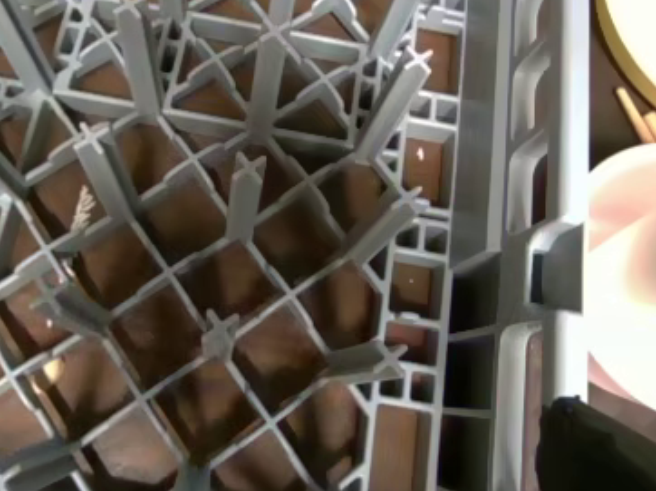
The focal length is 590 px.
Question: What is the depth gap between the gripper fingertips and the pink bowl located at x=644, y=241, along the approach direction only?
Answer: 5.1 inches.

Question: I'm aiming for the pink bowl located at x=644, y=241: left or right from here?
Answer: Right.

